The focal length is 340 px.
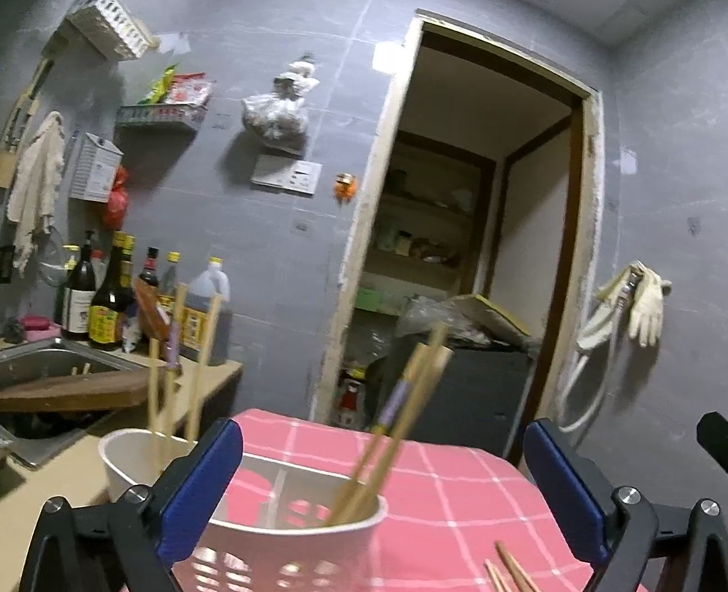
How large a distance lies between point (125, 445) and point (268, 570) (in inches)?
5.00

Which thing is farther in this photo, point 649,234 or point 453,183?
point 453,183

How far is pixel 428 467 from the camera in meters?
0.462

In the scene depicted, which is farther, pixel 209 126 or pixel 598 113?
pixel 598 113

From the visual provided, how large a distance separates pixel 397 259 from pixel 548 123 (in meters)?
1.283

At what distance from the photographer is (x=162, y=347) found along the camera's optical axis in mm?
674

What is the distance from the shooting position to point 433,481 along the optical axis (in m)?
0.426

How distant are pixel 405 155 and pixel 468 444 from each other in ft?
5.984

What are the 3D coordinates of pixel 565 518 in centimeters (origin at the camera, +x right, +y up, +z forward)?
(5.4, -5.9, 6.6)

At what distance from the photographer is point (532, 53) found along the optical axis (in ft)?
2.965

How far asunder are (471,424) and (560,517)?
136.1cm

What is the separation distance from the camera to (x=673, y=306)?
63.9cm

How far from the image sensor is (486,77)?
1.429m

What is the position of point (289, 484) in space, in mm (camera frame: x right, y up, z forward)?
(-53, -129, 208)

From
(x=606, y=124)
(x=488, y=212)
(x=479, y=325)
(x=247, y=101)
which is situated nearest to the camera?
(x=247, y=101)

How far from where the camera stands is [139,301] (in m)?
0.626

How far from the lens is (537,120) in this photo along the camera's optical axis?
5.228ft

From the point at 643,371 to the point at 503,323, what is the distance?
66.7 cm

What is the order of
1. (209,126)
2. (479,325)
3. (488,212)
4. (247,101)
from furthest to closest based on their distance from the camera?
(488,212) > (479,325) > (209,126) > (247,101)

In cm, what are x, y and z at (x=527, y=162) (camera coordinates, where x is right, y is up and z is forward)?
(95.0, 81.1, 175.8)

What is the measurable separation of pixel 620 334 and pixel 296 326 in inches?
37.56

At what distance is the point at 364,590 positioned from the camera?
0.214m

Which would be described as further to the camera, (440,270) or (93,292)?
(440,270)
